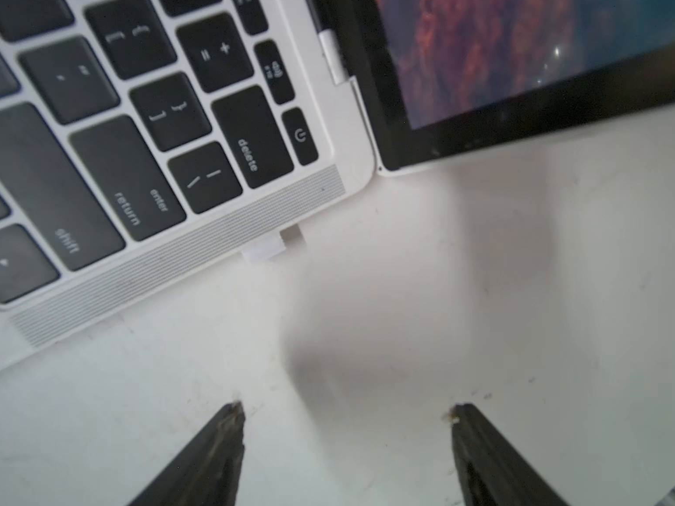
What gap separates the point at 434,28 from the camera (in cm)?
7.9

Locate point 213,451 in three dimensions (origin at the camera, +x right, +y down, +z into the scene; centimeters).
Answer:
(-3.1, 4.7, 7.6)

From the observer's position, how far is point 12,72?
0.261 ft

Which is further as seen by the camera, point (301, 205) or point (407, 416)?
point (407, 416)

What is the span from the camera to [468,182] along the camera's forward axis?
0.436 ft

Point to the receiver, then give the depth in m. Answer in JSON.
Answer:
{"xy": [267, 250], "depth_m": 0.110}

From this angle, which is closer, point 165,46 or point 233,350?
point 165,46

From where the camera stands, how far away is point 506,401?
18.0 centimetres

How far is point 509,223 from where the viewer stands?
14.7 cm

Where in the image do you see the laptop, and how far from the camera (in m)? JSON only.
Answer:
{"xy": [133, 140], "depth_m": 0.090}

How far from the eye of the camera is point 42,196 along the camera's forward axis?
3.43 inches

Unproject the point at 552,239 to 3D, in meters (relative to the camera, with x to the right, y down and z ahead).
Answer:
(0.120, -0.007, 0.159)

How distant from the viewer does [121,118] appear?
0.089 metres

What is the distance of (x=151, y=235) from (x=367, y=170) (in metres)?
0.077

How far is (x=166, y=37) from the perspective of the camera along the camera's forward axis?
8.7 cm

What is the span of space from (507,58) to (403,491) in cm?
20.0

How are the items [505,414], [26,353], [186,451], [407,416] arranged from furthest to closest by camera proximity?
1. [505,414]
2. [407,416]
3. [26,353]
4. [186,451]

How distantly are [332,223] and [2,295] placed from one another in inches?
4.00
